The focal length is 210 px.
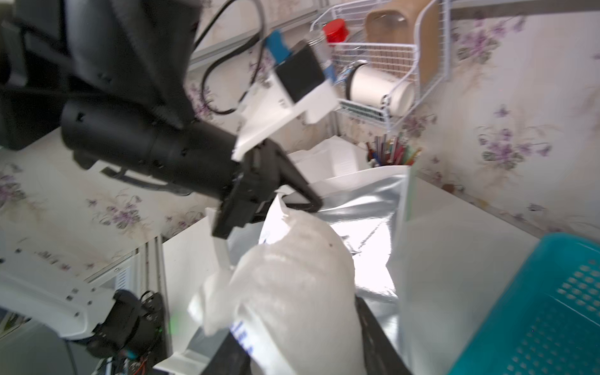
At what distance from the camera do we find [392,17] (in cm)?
37.9

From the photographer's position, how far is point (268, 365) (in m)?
0.06

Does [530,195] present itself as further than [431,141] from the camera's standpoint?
No

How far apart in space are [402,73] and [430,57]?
2.12 inches

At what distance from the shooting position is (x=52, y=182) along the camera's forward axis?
0.52 meters

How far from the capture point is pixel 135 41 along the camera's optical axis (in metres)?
0.11

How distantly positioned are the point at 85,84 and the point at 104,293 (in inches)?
15.34

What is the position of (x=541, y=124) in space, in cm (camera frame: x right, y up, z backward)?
(43.2, 10.5, -37.4)

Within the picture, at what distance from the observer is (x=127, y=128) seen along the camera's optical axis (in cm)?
14.0

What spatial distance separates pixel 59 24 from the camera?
0.363 ft

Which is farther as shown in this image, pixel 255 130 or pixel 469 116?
pixel 469 116

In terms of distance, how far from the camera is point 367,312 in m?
0.08

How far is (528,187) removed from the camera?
0.43m

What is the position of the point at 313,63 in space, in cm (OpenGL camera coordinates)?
(0.9, 7.7, -14.2)

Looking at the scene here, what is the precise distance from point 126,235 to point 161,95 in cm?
71.6

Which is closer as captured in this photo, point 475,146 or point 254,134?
point 254,134

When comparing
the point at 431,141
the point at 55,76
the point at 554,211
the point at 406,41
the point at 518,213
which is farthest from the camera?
the point at 431,141

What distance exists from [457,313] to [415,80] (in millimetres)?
398

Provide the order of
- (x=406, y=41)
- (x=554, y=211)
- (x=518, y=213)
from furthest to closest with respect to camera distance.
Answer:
(x=518, y=213)
(x=554, y=211)
(x=406, y=41)

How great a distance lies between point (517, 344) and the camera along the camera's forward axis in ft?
1.04

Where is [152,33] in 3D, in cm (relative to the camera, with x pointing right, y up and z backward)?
(-7.4, 7.2, -10.8)

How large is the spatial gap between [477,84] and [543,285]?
36.1 cm

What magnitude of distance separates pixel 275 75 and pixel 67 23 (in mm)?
107
